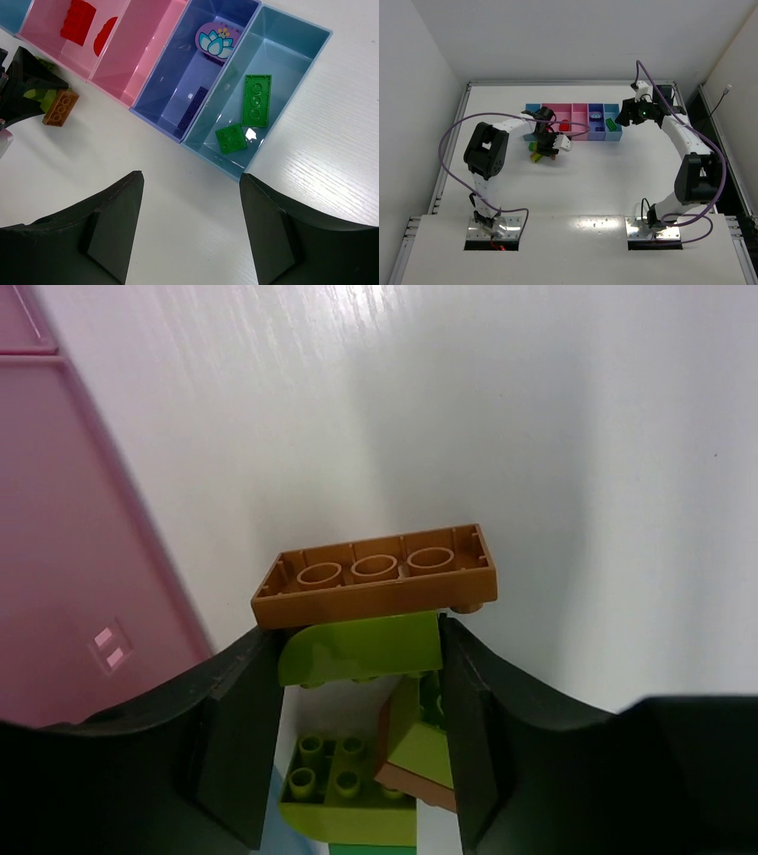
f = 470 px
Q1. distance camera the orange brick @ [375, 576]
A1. Roughly 12.5 cm

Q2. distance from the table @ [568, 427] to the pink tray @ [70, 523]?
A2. Roughly 13.3 cm

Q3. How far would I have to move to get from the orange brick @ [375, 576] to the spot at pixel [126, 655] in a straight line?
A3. Roughly 7.1 cm

